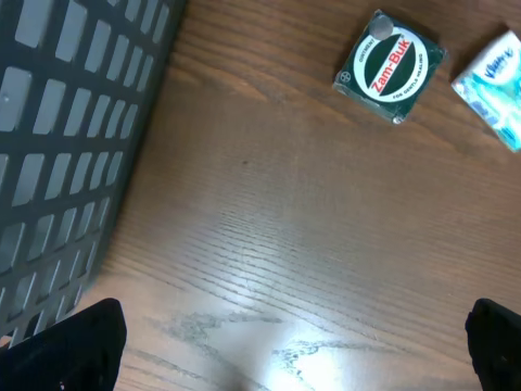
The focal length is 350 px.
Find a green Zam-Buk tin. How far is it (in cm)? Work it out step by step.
Pixel: (394, 60)
Opposite edges: (367, 105), (411, 31)
Size in the image = √((411 - 367)² + (105 - 31)²) = 86 px
Actual size ≈ 6.3 cm
Depth = focal length × actual size / size in the image = 350 × 6.3 / 86 = 25.6 cm
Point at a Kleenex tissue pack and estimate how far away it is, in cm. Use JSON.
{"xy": [496, 87], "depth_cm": 26.1}
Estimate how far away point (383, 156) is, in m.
0.297
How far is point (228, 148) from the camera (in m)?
0.304
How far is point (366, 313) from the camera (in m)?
0.311
